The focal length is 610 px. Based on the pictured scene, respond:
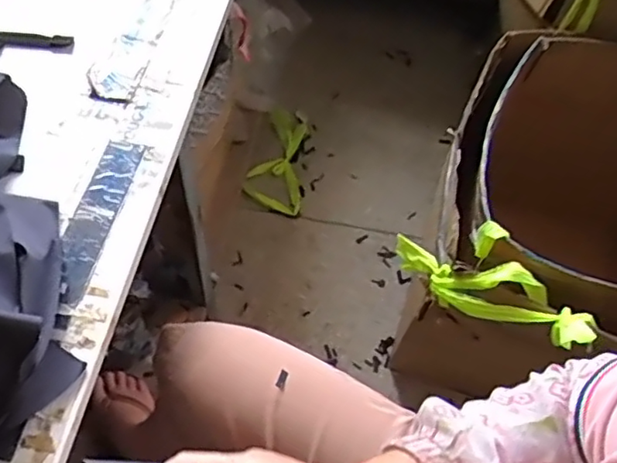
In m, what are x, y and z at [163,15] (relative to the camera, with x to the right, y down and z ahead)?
(-0.175, -0.261, 0.735)

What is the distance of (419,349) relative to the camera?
3.608 ft

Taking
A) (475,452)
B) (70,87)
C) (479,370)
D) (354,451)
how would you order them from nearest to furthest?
(475,452), (354,451), (70,87), (479,370)

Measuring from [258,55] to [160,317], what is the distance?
2.212 ft

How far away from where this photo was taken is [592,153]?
129.2 cm

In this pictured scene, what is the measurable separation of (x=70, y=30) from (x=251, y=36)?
72.0 centimetres

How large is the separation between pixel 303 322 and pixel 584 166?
69.5 cm

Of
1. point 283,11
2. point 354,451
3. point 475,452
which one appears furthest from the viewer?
point 283,11

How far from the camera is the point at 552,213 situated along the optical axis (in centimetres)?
140.9

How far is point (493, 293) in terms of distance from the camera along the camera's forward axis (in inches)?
33.42

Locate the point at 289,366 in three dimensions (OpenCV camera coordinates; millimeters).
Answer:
(-19, 133, 601)

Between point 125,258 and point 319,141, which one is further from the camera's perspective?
point 319,141

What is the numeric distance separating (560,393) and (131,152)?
1.489ft

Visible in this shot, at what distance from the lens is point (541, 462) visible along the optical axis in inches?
15.77

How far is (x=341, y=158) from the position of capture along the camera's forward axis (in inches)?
61.94

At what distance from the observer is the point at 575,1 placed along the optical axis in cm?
116.4

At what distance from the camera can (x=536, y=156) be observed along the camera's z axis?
1311 millimetres

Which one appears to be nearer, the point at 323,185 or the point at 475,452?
the point at 475,452

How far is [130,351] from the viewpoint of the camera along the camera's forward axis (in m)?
1.072

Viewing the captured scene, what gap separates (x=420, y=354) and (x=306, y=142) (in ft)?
2.292

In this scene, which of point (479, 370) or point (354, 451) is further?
point (479, 370)

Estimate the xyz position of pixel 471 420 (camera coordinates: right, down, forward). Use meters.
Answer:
(0.109, 0.127, 0.407)

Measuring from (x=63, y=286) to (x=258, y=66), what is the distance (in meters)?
0.985
